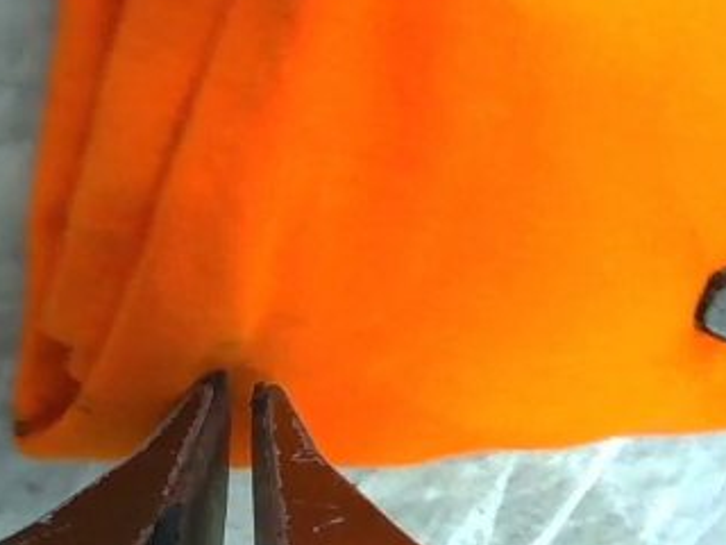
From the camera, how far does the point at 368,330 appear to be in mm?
172

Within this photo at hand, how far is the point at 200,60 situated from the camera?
5.30 inches

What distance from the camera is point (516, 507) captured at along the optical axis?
24.6 cm

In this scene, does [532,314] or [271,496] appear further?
[532,314]

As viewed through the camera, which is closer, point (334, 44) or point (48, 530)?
point (48, 530)

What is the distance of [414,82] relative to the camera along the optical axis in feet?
0.505

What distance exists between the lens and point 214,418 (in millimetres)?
120

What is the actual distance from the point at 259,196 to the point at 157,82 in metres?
0.024

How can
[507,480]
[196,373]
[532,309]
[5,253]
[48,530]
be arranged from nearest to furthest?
[48,530]
[5,253]
[196,373]
[532,309]
[507,480]

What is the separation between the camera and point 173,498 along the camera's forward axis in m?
0.091

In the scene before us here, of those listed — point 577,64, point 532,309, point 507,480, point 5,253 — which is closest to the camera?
point 5,253

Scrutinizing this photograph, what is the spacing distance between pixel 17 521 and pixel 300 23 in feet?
0.324

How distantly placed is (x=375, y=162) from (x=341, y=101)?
0.56 inches

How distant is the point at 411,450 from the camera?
20.0 cm

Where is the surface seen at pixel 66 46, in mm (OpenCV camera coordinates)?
(-43, -33, 125)

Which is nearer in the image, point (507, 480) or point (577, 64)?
point (577, 64)

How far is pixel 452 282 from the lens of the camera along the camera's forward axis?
177 mm

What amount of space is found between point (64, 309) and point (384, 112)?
0.206 feet

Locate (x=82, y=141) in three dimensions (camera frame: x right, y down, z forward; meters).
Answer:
(-0.043, -0.020, 0.132)

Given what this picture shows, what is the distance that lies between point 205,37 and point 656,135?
0.106 meters

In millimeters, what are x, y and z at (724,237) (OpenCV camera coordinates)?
(88, -8, 227)

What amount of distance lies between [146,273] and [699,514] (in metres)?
0.247

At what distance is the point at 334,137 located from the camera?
0.490ft
